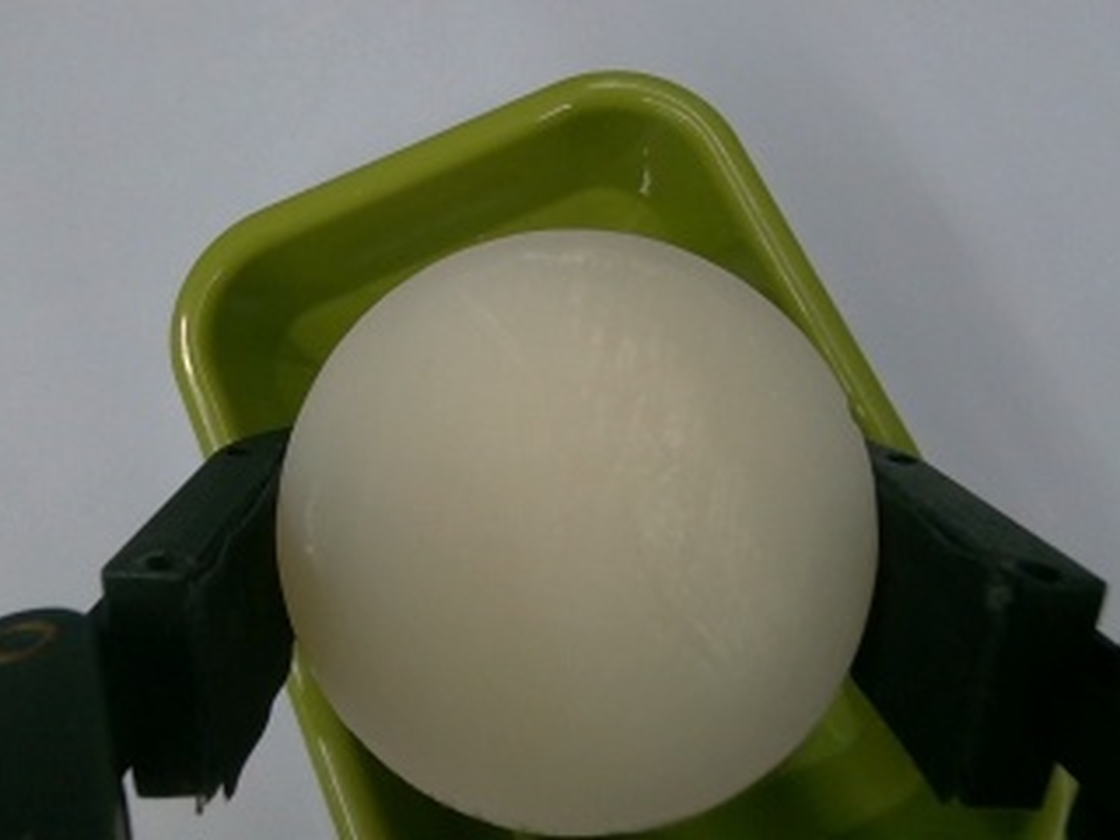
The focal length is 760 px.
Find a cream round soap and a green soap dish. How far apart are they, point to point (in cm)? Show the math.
Cream round soap: pixel (579, 502), depth ≈ 6.6 cm
Green soap dish: pixel (610, 155), depth ≈ 12.6 cm
Offset in the image plane ≈ 5.3 cm
Depth offset = 12.6 - 6.6 = 6.0 cm
Total distance = √(offset in the image plane² + depth offset²) = √(5.3² + 6.0²) = 8.0 cm
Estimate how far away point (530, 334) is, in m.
0.068
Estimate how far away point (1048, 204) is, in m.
0.145
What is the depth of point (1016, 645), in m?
0.065
